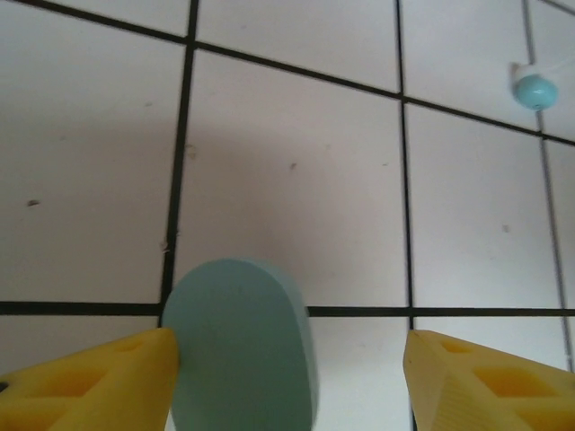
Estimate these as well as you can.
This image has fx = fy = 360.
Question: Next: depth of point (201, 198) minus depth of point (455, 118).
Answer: -54 millimeters

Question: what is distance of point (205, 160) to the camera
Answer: 131 millimeters

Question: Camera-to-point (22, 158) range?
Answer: 110 millimeters

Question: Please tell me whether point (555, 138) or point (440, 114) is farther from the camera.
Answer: point (555, 138)

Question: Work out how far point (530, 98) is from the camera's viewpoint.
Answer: 196 millimeters

